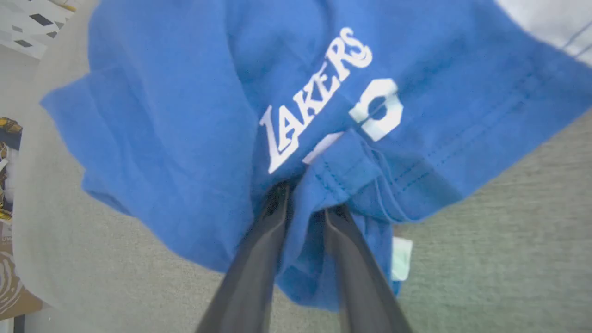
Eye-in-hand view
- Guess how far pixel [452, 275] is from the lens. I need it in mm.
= 86
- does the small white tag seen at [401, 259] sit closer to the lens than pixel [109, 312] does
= yes
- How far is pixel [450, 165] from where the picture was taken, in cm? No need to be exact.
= 9
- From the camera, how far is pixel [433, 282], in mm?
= 88
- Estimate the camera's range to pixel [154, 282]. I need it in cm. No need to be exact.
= 16
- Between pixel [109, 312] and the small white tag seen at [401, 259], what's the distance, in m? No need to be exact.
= 0.24
